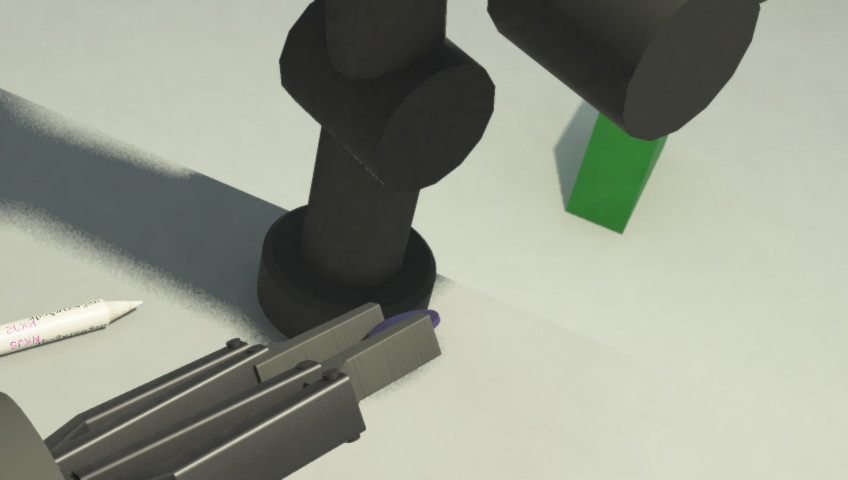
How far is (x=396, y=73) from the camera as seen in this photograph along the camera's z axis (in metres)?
0.557

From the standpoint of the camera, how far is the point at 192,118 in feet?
7.474

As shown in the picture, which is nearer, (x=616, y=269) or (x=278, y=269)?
(x=278, y=269)

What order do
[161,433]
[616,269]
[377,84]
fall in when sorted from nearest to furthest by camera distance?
1. [161,433]
2. [377,84]
3. [616,269]

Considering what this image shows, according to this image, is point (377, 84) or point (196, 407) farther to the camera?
point (377, 84)

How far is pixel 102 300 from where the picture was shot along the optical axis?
63.6cm

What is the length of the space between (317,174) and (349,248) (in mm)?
40

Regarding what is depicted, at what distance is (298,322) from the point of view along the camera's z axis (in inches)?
25.37

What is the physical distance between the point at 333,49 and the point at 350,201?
0.265 ft

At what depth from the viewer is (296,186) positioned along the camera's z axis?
2191mm

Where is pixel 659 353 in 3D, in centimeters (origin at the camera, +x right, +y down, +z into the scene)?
(37.6, 18.1, 204.9)

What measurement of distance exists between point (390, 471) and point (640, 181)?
1637 mm

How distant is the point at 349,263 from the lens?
0.637 meters

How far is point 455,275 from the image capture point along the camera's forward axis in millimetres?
2096

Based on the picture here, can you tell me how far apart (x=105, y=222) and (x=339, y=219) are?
6.07 inches

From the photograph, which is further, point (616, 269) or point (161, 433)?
point (616, 269)

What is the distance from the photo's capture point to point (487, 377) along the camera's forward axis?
2.186 feet

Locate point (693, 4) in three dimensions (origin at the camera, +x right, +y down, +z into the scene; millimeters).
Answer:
(93, -81, 444)

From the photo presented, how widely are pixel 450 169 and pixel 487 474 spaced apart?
0.484 ft

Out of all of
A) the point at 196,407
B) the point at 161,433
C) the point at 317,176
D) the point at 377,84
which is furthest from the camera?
the point at 317,176

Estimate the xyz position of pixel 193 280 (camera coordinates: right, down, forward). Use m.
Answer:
(-0.122, 0.021, 0.678)

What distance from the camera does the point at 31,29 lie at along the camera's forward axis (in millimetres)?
2389

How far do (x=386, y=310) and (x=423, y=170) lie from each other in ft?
0.276
